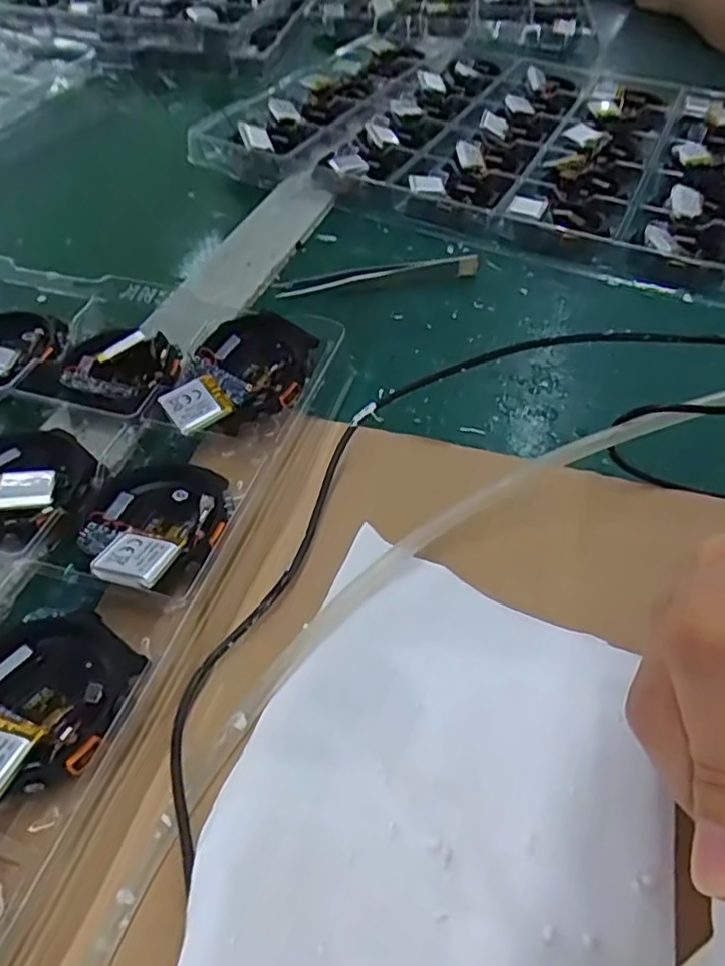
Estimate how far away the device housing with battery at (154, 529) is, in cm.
22.5
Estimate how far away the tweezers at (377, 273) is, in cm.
36.2
